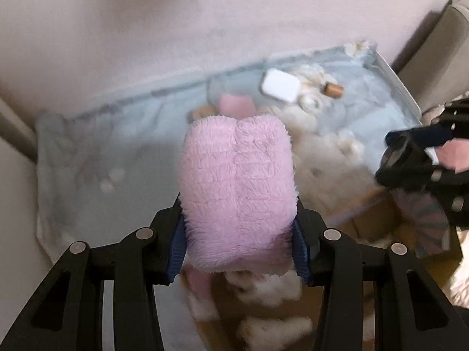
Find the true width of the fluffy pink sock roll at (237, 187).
It measures about 4.9 cm.
